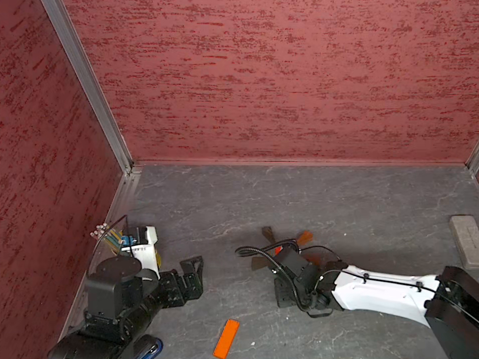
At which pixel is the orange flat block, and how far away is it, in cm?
(229, 330), 87.2 cm
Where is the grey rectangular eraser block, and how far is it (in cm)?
(464, 227), 103.7 cm
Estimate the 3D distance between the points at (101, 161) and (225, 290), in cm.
57.3
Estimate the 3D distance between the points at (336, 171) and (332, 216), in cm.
18.7
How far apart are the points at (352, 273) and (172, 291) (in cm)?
30.3
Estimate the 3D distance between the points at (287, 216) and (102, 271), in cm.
67.7
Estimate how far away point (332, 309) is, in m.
0.658
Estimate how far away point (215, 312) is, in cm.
91.1
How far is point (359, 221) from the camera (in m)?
1.087
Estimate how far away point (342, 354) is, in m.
0.846
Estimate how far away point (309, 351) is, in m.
0.852
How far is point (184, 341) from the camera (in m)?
0.861
